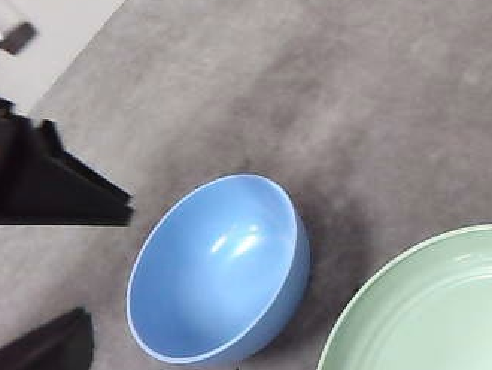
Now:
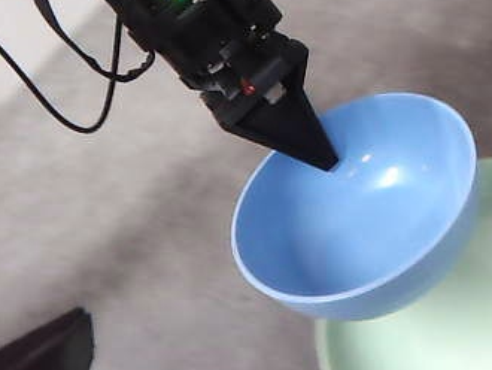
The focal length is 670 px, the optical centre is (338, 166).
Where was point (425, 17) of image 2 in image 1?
[428, 45]
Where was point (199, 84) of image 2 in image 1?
moved
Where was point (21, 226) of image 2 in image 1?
[16, 276]
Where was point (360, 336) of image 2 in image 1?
out of view
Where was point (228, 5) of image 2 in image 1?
moved
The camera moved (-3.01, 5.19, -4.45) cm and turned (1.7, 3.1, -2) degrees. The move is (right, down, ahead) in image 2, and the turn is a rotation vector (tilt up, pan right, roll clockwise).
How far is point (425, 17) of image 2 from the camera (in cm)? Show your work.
Same point in image 1: (428, 45)
Lens distortion: small
Corrected for the turn = (428, 45) rotated by (-1.7, -3.1, 2) degrees = (395, 69)
Parallax in y = 69 - 17 = 52 px
Pixels from centre = 69 - 166 = -97 px
Depth = (focal length * move down - pixels from centre * move ahead) / parallax = (670 * 5.19 - (-97) * (-4.45)) / 52 = (3477.3 - 431.65) / 52 = 3045.65 / 52 = 58.6 cm
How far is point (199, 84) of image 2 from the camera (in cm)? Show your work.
Same point in image 1: it moved, so can't triangulate
Estimated depth: about 34.9 cm
